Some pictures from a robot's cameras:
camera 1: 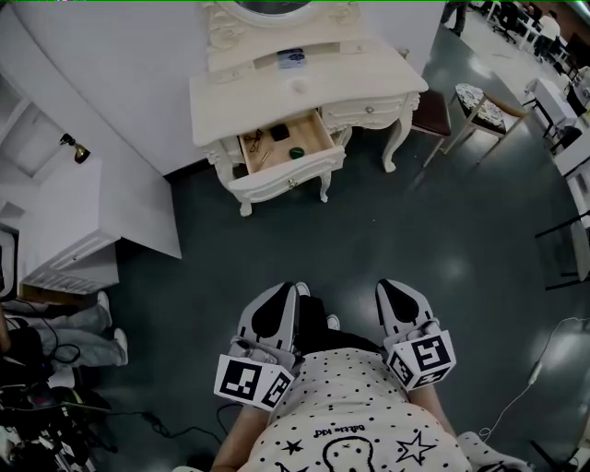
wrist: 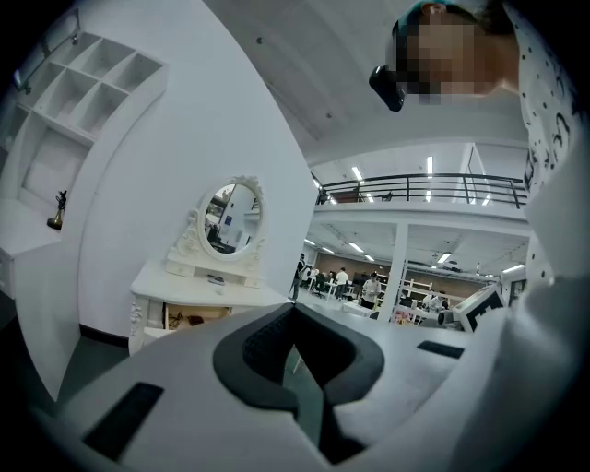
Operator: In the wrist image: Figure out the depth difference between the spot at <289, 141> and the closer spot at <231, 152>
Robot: 1.2 ft.
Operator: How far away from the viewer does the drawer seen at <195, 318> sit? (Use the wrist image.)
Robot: 1.8 ft.
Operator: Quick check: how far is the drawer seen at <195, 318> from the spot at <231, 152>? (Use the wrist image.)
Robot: 3.7 ft.
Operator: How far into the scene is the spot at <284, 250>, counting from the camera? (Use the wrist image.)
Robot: 4.6 ft.
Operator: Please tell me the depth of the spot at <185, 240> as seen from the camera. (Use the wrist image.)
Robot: 2.5 ft.
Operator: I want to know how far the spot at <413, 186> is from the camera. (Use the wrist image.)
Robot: 8.6 ft.
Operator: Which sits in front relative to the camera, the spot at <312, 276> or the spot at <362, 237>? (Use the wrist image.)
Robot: The spot at <362, 237>.
